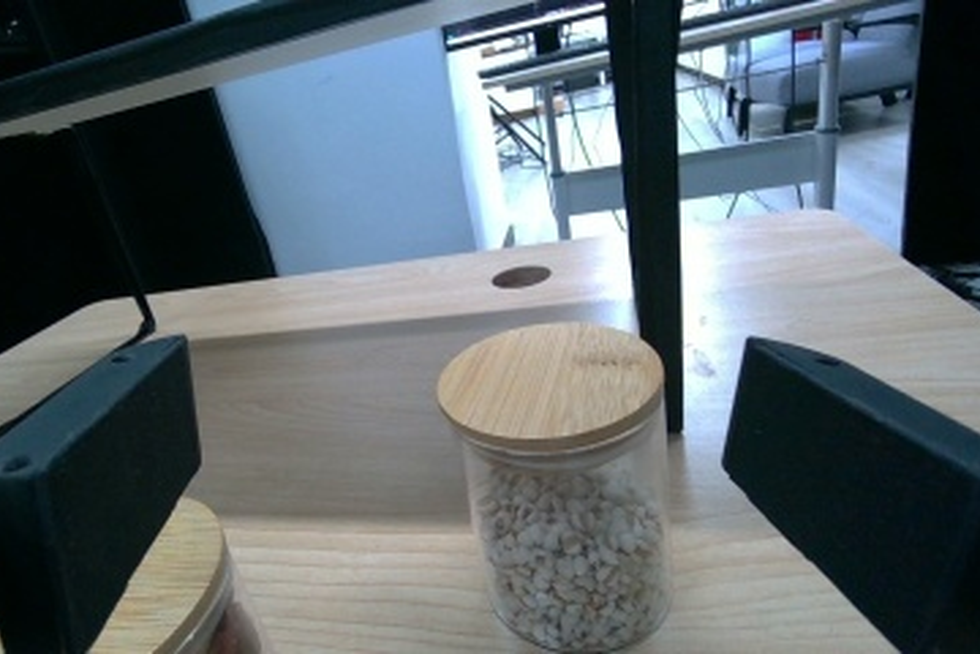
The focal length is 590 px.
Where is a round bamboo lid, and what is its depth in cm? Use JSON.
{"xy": [553, 385], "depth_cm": 17.3}
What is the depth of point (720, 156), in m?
1.786
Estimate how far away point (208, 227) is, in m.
1.703
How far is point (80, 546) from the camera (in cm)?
6.4
